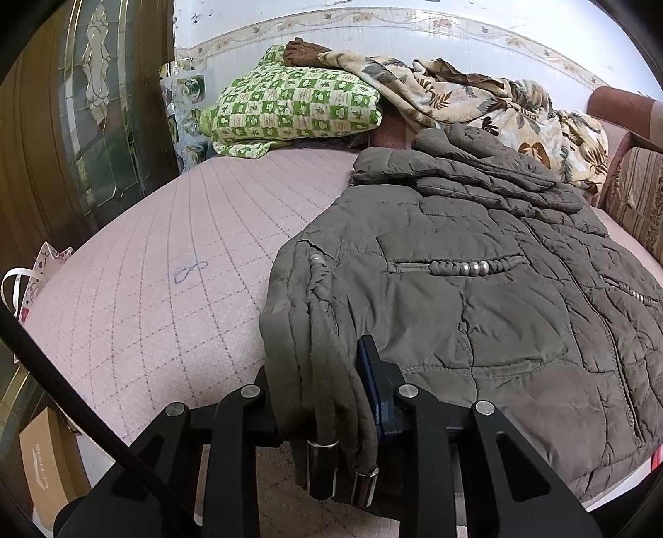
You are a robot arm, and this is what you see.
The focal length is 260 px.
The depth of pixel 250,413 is 7 cm.
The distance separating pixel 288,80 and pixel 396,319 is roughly 68 cm.
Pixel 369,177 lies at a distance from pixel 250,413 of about 33 cm.
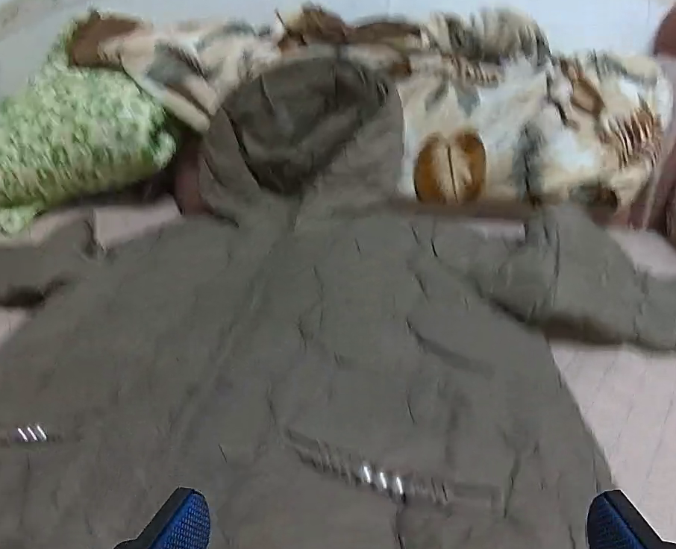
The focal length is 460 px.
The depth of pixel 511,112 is 66 cm.
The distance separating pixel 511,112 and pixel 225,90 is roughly 44 cm.
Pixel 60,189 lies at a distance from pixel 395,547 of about 80 cm.
